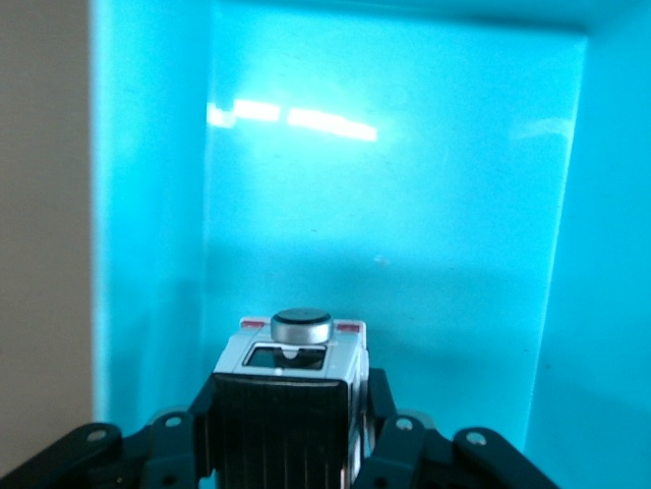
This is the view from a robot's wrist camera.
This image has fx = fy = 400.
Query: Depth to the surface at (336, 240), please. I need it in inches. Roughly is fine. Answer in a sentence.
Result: Measured from the camera, the surface at (336, 240) is 9 inches away.
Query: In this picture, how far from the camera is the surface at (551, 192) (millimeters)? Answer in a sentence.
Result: The surface at (551, 192) lies at roughly 235 millimeters from the camera.
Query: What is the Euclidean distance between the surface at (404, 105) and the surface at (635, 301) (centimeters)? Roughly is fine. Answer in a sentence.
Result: In the real scene, the surface at (404, 105) and the surface at (635, 301) are separated by 16 centimeters, point to point.
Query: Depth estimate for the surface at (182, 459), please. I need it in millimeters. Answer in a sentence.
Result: The z-distance from the camera to the surface at (182, 459) is 93 millimeters.
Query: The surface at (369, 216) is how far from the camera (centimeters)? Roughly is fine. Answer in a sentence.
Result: Relative to the camera, the surface at (369, 216) sits at a depth of 24 centimeters.
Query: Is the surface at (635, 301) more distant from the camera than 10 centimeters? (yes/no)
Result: yes
